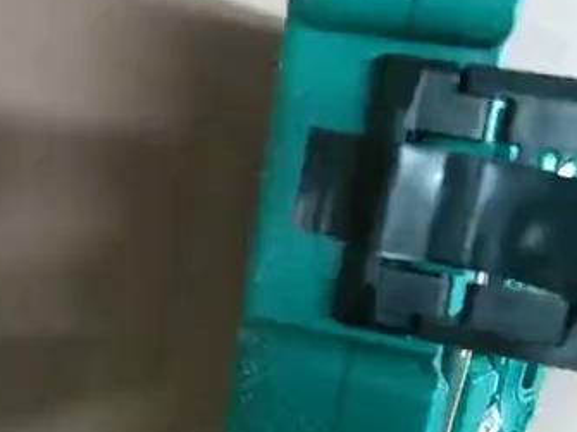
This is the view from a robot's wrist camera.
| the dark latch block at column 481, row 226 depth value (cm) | 11 |
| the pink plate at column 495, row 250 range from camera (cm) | no pink plate in view |
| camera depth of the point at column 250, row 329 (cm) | 13 |
